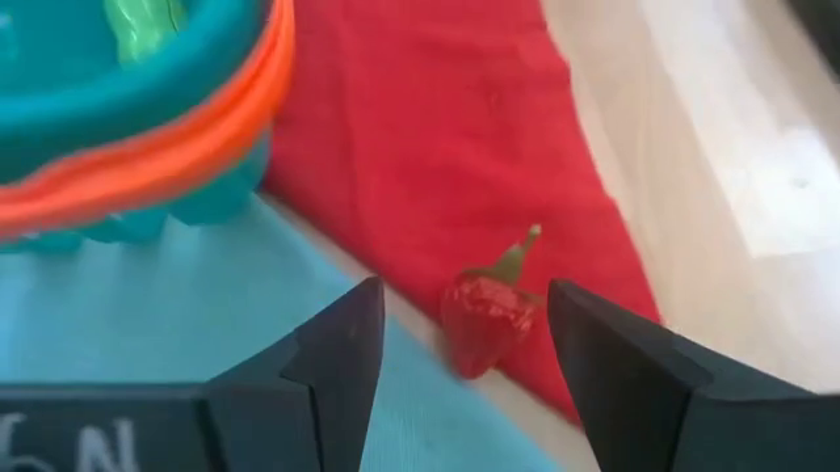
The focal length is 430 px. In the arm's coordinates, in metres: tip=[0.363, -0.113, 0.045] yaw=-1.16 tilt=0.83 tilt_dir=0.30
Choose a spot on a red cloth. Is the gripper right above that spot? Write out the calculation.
Red cloth: pixel (429, 157)
Going straight down, the gripper lands at: (430, 348)
Gap right in the image ≈ 0.000 m
Gap up in the image ≈ 0.081 m
Image right, in the arm's axes = (cos(yaw), sin(yaw)) = (cos(-1.16), sin(-1.16)) = (0.399, -0.917)
Image up, in the arm's axes = (-sin(yaw), cos(yaw)) = (0.917, 0.399)
Move = gap right × image right + gap up × image up = 0.000 × (0.399, -0.917) + 0.081 × (0.917, 0.399) = (0.074, 0.032) m
Goal = tip + move = (0.363, -0.113) + (0.074, 0.032) = (0.437, -0.081) m
Length of the move = √(0.074² + 0.032²) = 0.081 m
Lined up (within 0.02 m)? 0.081 ≥ 0.02, so no
